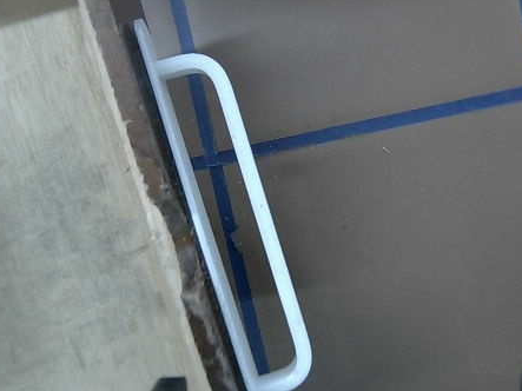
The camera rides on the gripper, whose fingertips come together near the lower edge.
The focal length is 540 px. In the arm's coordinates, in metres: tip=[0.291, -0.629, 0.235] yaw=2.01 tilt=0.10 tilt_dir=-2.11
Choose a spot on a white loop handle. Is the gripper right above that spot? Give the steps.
White loop handle: at (266, 385)
Spot straight below the gripper: (346, 262)
Error right in the image ≈ -0.039 m
Error up in the image ≈ -0.037 m
Image right, in the arm's axes = (cos(yaw), sin(yaw)) = (cos(2.01), sin(2.01)) = (-0.425, 0.905)
Image up, in the arm's axes = (-sin(yaw), cos(yaw)) = (-0.905, -0.425)
Move = error right × image right + error up × image up = -0.039 × (-0.425, 0.905) + (-0.037) × (-0.905, -0.425) = (0.050, -0.020) m
Target = tip + move = (0.291, -0.629) + (0.050, -0.020) = (0.341, -0.649) m
Length of the move = √(0.050² + (-0.020)²) = 0.054 m
Lined up (within 0.02 m)? 0.054 ≥ 0.02, so no
